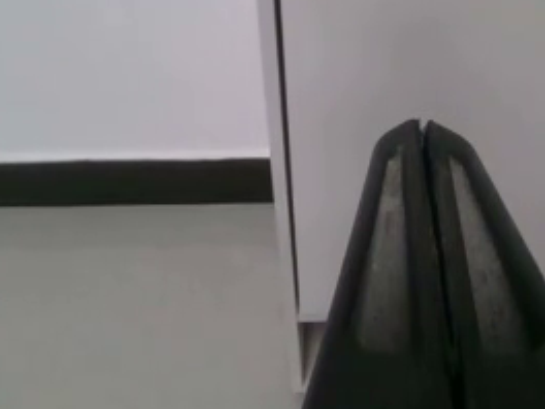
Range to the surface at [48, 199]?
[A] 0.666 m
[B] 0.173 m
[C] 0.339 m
[A]
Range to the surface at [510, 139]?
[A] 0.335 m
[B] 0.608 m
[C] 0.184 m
[A]
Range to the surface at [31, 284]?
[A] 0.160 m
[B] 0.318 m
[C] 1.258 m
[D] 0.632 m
[D]
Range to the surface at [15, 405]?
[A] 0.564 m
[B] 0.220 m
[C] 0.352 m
[A]
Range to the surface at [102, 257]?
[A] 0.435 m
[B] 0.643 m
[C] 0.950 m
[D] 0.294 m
[B]
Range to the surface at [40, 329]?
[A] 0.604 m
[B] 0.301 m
[A]
